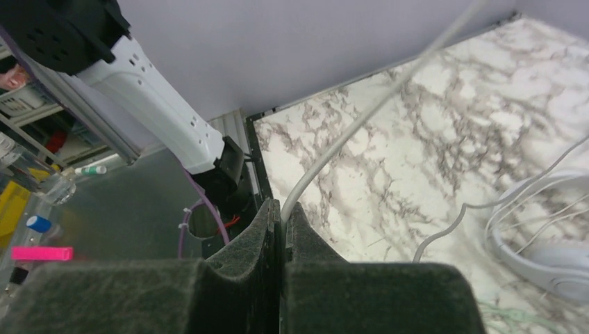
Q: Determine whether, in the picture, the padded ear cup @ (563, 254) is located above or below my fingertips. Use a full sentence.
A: The padded ear cup @ (563, 254) appears below the fingertips in the picture.
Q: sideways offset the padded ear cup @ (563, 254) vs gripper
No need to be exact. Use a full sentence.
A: The off-center distance of the padded ear cup @ (563, 254) from the gripper centerline is 30 centimetres to the right.
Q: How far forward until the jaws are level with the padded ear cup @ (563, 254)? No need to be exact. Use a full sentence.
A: For the fingertips to be even with the padded ear cup @ (563, 254), the arm must advance 6 centimetres.
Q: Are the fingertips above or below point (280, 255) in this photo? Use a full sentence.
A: The fingertips appear above point (280, 255) in the photo.
